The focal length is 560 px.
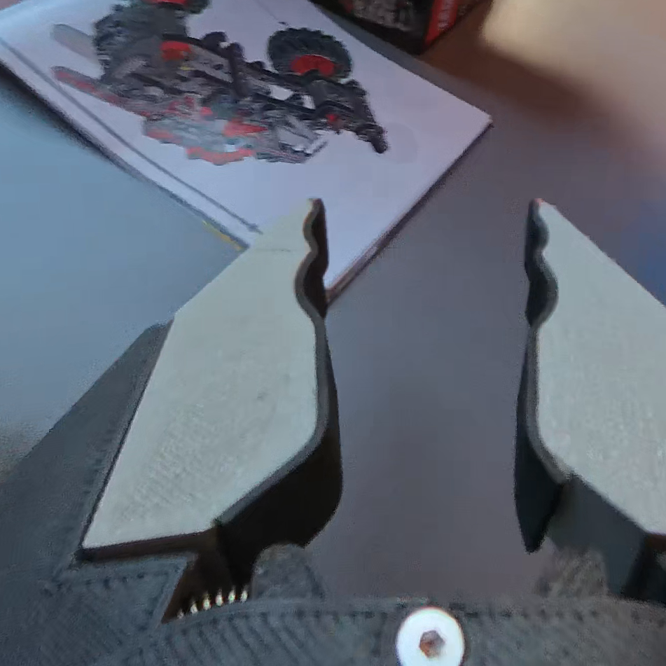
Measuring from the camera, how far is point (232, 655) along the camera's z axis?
5.5 centimetres

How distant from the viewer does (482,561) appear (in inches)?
6.42

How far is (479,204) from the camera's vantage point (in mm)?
224

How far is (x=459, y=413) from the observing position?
18.3 centimetres

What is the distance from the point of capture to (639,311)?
0.089 m

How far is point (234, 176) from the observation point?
0.222m

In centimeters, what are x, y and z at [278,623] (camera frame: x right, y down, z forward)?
(-0.4, 2.6, 5.7)

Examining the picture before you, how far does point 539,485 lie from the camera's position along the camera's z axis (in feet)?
0.234

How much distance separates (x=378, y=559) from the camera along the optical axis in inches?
6.42

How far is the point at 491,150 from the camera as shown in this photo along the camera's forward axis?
0.783ft
